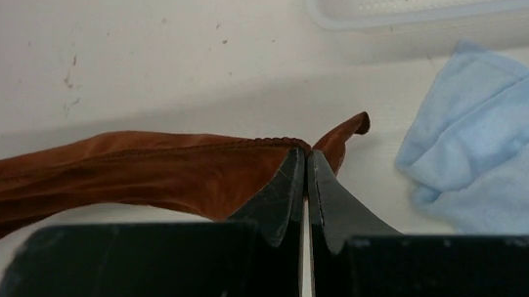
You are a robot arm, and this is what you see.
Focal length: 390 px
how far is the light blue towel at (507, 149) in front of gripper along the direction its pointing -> 0.151m
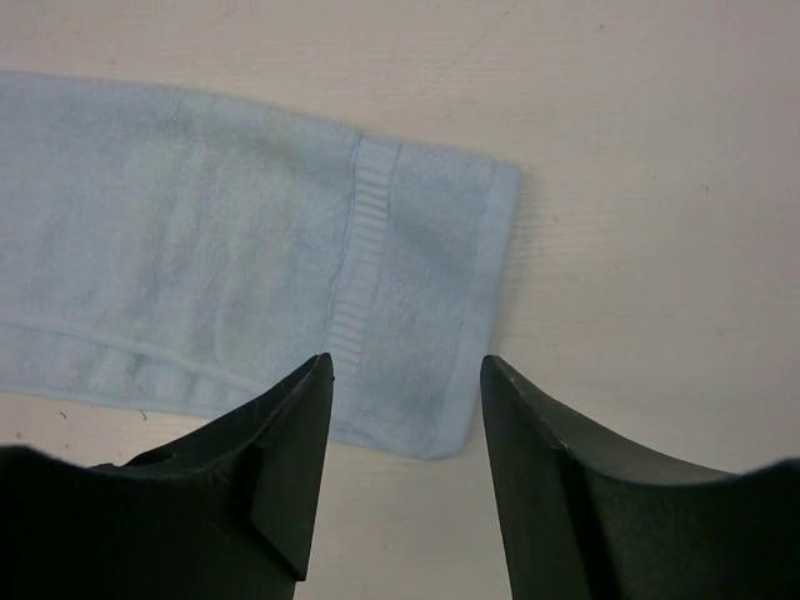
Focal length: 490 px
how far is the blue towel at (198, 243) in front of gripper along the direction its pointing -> 0.119m
